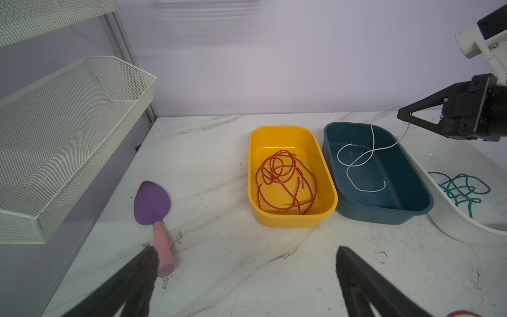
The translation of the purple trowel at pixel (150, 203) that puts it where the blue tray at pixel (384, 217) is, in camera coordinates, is 17.9 inches to the right, 0.3 inches down and 2.6 inches back.
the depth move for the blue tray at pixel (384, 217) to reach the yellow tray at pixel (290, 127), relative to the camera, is farther
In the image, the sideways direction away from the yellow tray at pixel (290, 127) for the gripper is left.
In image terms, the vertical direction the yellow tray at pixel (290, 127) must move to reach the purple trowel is down.
